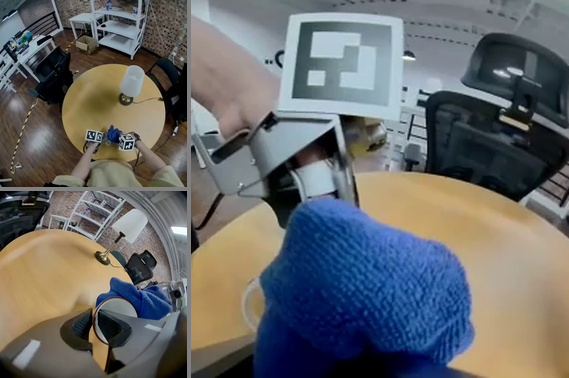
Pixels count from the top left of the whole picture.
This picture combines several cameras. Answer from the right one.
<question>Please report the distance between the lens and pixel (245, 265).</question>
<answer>Around 19.3 cm.</answer>
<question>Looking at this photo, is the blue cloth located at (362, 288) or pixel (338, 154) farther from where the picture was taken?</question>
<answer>Pixel (338, 154) sits farther back.</answer>
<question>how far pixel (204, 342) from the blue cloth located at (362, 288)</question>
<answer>18.9 cm</answer>
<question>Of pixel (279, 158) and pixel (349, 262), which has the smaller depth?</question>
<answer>The nearer one is pixel (349, 262).</answer>
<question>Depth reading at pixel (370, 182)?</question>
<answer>About 47.5 cm from the camera.</answer>
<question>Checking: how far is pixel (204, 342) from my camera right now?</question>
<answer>It's 9.7 cm away.</answer>
